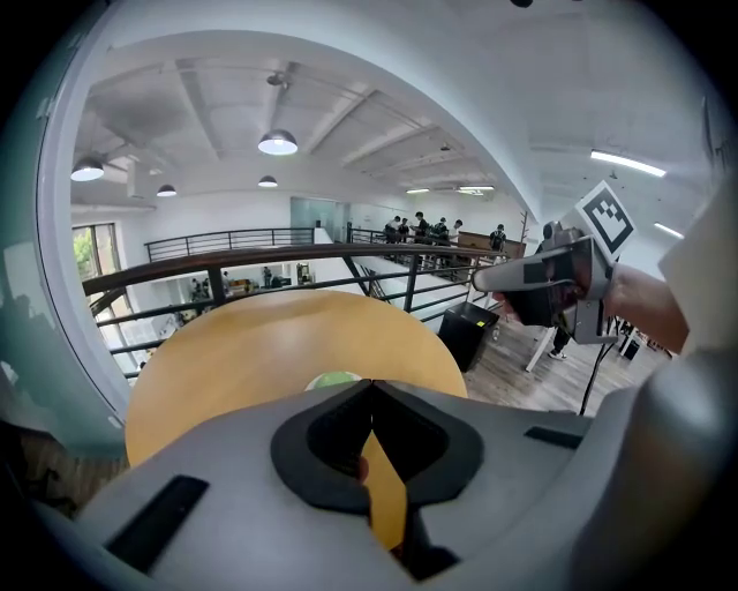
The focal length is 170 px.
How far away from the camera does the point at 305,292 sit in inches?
35.43

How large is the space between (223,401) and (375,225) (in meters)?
7.42

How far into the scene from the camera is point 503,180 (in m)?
2.08

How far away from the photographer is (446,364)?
0.49 metres

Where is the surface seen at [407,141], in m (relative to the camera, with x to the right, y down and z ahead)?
(1.014, -4.131, 3.766)

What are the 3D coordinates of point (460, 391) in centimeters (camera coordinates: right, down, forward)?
(23.6, 25.5, 38.9)

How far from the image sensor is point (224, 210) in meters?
4.31

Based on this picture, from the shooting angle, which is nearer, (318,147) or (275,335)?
(275,335)

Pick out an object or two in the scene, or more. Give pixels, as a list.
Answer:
- green vegetable (336, 380)

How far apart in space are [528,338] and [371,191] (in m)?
7.41

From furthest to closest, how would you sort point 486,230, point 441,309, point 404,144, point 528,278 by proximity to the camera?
point 486,230 → point 404,144 → point 441,309 → point 528,278

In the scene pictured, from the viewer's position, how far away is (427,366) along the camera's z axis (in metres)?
0.47

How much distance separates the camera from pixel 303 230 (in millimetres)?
6202

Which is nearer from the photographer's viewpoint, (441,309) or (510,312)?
(510,312)

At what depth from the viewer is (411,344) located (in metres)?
0.57

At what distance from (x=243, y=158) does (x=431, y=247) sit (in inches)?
249.84

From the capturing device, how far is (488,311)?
4.902 feet

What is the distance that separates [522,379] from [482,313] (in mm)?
838
